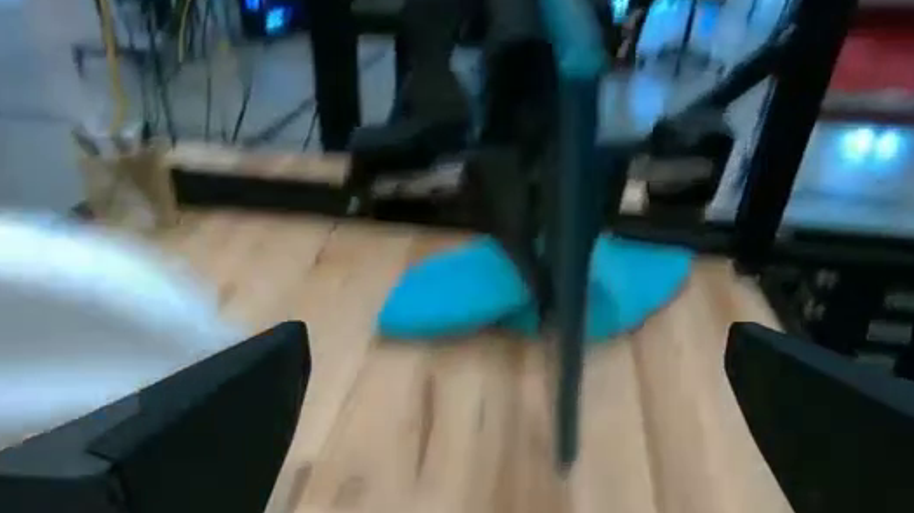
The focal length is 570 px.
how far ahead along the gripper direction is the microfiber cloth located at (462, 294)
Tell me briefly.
Still 14.8 inches.
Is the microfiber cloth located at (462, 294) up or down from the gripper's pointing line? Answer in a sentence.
Shift down.
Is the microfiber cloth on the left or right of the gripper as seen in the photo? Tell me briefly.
From what I can see, left.
